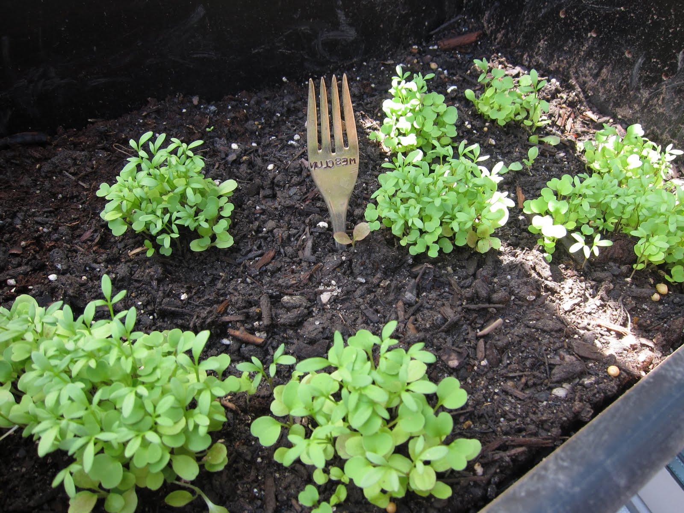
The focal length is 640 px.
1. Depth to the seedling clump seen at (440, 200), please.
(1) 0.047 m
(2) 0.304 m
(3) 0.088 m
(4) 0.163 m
2
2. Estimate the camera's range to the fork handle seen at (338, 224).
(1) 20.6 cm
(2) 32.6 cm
2
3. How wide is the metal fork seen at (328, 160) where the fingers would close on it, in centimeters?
2.4 cm.
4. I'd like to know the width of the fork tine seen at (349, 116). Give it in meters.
0.005 m.
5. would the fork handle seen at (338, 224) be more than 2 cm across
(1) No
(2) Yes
1
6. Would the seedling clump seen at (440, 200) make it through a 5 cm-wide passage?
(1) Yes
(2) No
2
